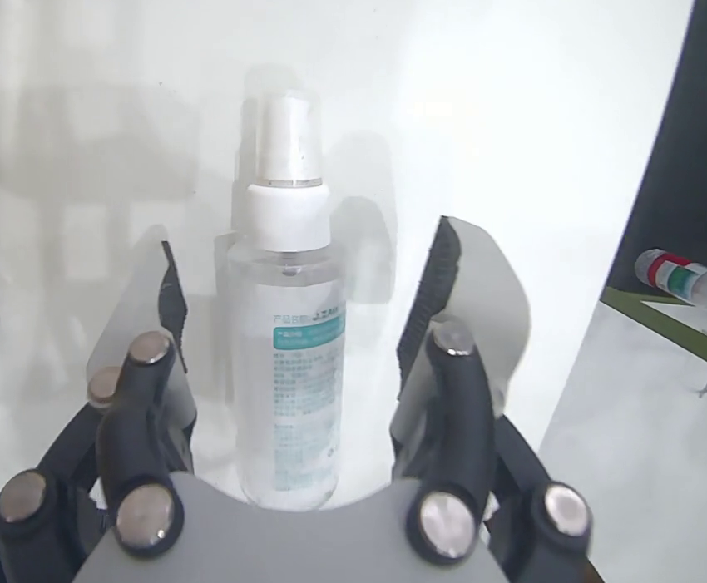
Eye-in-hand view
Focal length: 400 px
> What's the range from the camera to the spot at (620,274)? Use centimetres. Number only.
75.2
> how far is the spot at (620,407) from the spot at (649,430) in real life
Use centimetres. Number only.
12.6
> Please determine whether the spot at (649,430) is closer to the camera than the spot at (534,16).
No
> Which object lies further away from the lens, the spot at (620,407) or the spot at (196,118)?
spot at (620,407)
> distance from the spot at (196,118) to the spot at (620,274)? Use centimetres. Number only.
82.1
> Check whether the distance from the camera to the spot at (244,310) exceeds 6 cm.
Yes
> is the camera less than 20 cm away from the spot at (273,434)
Yes
